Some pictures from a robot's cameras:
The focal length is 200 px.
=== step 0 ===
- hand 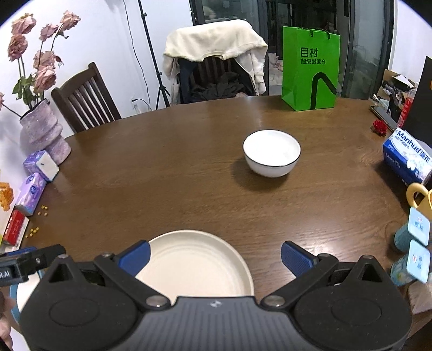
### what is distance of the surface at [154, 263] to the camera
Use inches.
About 11.6 inches.

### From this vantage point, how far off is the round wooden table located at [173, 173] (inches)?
About 17.6 inches.

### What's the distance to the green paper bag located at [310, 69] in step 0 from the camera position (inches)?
About 18.2 inches.

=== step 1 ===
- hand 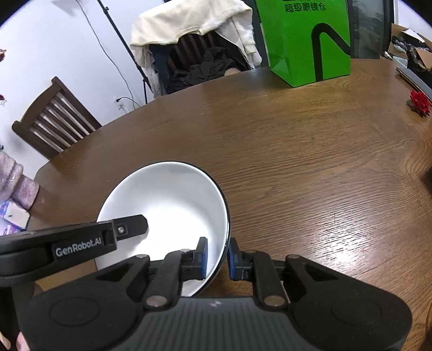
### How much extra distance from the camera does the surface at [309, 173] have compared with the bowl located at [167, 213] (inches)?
About 2.1 inches.

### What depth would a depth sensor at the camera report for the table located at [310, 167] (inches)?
About 8.8 inches.

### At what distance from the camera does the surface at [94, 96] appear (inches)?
About 40.3 inches.

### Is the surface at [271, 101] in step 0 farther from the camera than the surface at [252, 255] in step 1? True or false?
True.

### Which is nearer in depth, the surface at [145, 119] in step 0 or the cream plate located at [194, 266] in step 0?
The cream plate located at [194, 266] in step 0.

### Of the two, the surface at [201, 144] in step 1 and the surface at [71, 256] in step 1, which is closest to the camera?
The surface at [71, 256] in step 1.

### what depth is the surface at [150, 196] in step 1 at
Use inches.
About 6.5 inches.

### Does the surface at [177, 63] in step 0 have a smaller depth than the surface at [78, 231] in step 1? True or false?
False.

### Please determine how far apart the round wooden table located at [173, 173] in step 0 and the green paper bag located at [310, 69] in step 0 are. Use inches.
About 19.5 inches.

